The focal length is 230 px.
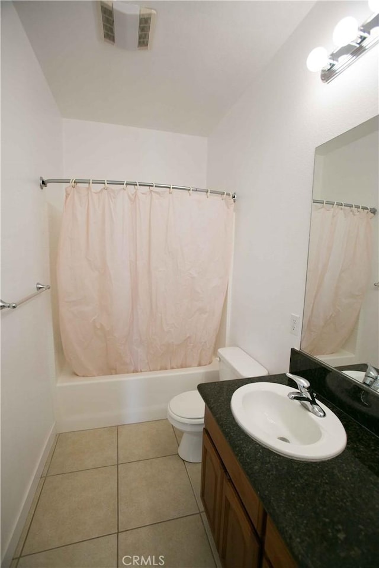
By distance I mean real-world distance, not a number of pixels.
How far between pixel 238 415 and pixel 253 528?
0.31m

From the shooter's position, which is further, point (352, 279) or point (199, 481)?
point (199, 481)

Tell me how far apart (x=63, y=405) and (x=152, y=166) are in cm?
233

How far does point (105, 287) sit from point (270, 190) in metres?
1.41

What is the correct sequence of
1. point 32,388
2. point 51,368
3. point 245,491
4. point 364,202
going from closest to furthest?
point 245,491, point 364,202, point 32,388, point 51,368

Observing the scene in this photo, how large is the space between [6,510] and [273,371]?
1529 millimetres

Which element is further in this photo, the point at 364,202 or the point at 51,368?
the point at 51,368

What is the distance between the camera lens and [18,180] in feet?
4.03

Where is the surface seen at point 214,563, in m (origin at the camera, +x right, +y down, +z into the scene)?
(0.12, 1.32, 1.10)

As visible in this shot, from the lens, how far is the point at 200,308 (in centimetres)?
207

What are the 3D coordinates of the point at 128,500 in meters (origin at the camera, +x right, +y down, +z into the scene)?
(-0.36, 1.27, 1.37)

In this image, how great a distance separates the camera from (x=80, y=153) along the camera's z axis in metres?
2.20

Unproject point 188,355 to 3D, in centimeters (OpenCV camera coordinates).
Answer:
(-1, 67, 216)

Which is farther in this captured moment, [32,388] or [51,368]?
[51,368]

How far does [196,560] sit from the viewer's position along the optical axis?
111 cm

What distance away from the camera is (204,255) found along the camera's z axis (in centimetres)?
200

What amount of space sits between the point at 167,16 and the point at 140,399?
2.51m

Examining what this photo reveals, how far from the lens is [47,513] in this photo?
4.23 feet

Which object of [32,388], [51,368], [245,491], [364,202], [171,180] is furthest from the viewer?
[171,180]

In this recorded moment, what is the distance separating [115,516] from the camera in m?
1.28

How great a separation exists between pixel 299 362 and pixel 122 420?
1557 mm

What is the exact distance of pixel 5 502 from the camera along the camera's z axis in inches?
41.3

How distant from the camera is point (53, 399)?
181cm
